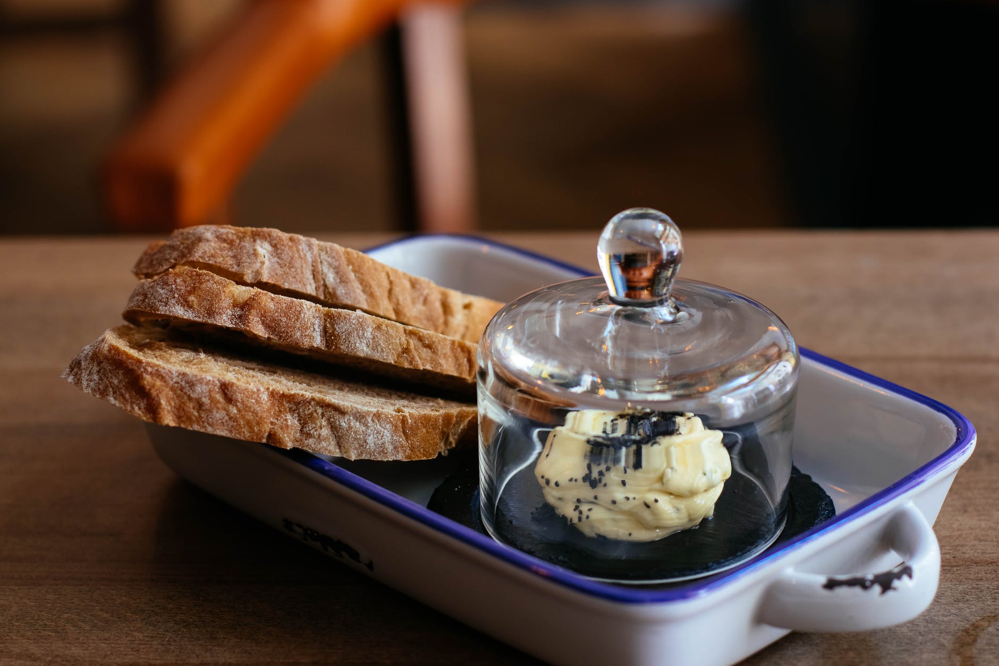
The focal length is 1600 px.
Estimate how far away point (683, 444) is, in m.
0.435
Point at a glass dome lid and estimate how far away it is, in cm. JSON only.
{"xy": [641, 331], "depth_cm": 43.7}
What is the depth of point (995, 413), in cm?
56.2
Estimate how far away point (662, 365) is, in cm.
42.7
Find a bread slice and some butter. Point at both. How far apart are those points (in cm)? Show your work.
Bread slice: at (264, 400), depth ≈ 44.3 cm
Butter: at (632, 473), depth ≈ 43.3 cm
Offset in the image plane ≈ 10.3 cm
Depth offset = 44.3 - 43.3 = 1.0 cm
Straight-line distance = √(offset in the image plane² + depth offset²) = √(10.3² + 1.0²) = 10.3 cm
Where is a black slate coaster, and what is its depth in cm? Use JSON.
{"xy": [646, 554], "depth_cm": 43.1}
